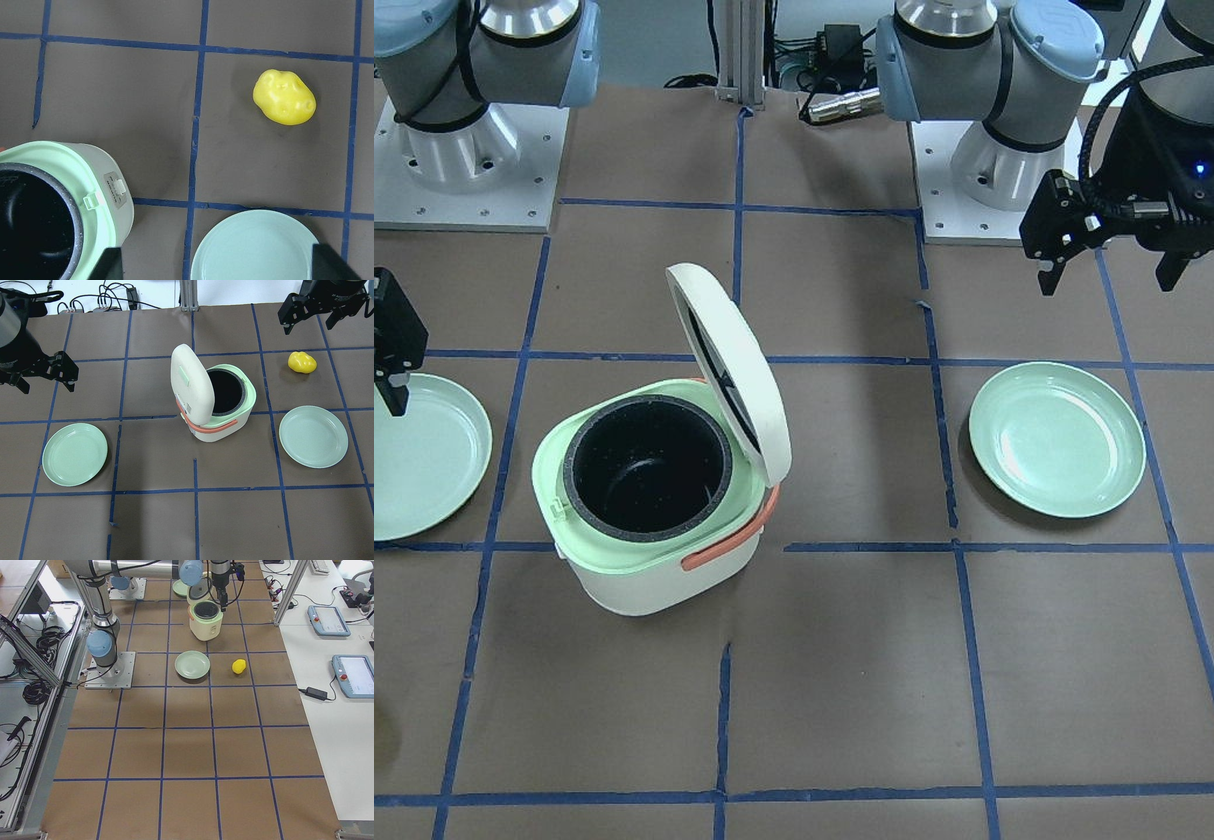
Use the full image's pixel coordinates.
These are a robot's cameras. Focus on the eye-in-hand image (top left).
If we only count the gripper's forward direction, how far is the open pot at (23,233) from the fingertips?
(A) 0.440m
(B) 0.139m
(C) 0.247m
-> C
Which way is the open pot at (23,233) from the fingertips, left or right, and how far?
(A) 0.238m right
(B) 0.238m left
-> B
